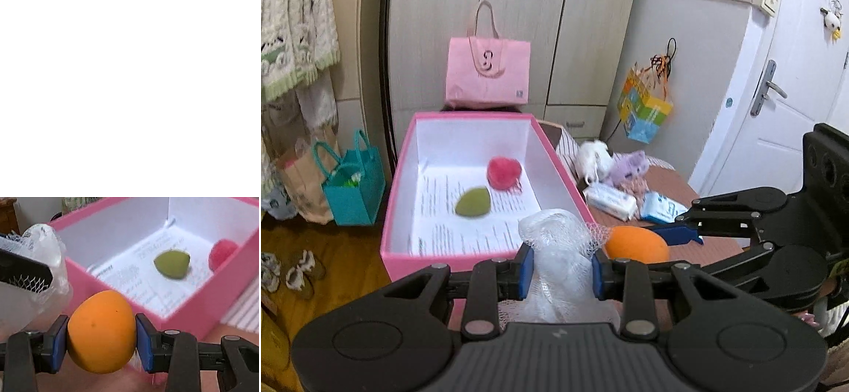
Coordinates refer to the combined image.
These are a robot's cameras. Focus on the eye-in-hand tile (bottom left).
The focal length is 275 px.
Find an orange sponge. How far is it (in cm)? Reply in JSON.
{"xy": [101, 331], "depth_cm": 12.0}
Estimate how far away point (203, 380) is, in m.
0.25
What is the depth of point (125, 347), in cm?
12.2
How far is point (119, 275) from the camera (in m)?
0.41
